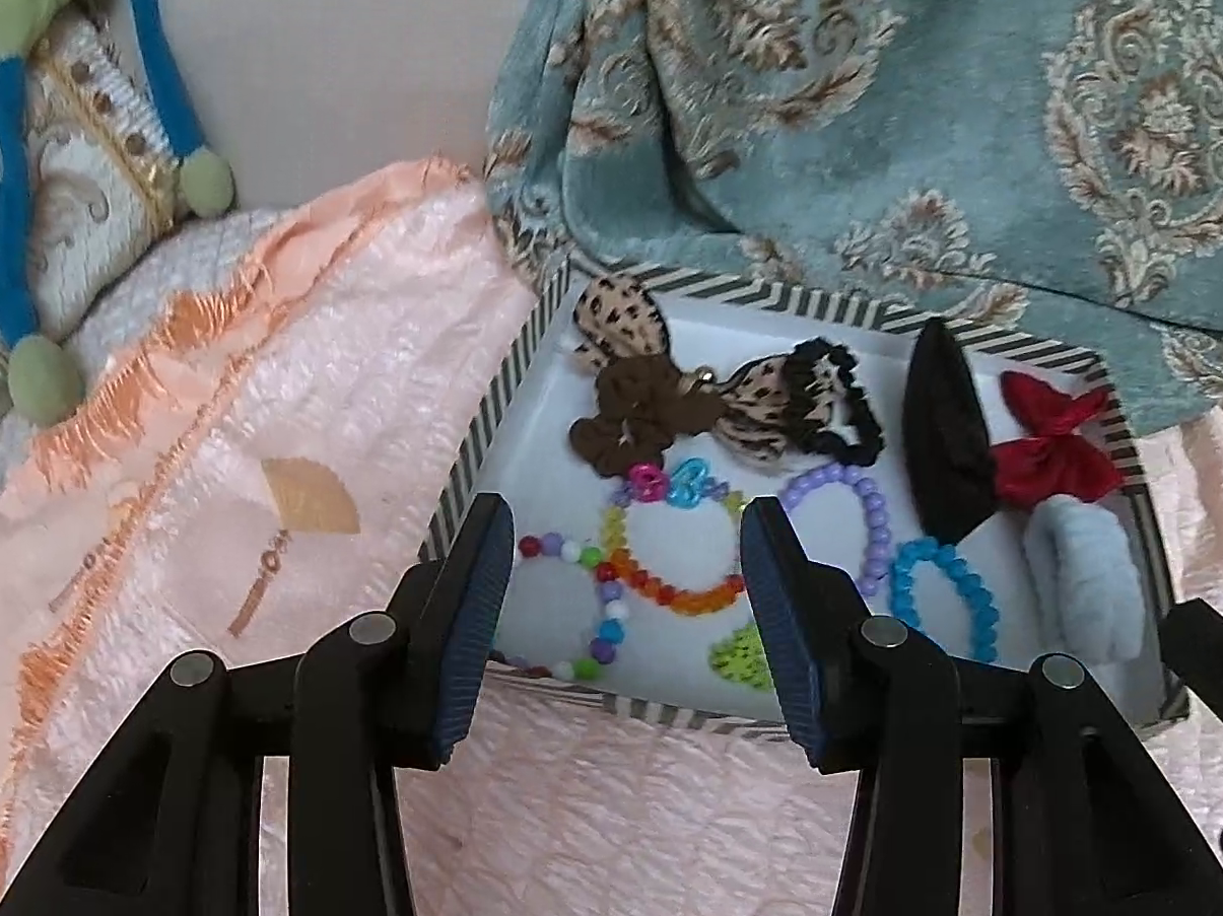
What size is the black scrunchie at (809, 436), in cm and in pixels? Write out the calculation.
True span ≈ 6.2 cm
Opposite edges: (800, 344), (846, 463)
Span in pixels = √((846 - 800)² + (463 - 344)²) = 128 px
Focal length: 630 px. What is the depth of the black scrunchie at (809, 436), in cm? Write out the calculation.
Depth = focal length · true span / span in pixels = 630 · 6.2 / 128 = 30.5 cm
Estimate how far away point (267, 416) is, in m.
0.314
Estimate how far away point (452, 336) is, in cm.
36.0
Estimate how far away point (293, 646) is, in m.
0.226
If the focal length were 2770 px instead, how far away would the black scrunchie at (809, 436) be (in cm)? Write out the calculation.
Depth = focal length · true span / span in pixels = 2770 · 6.2 / 128 = 134.2 cm
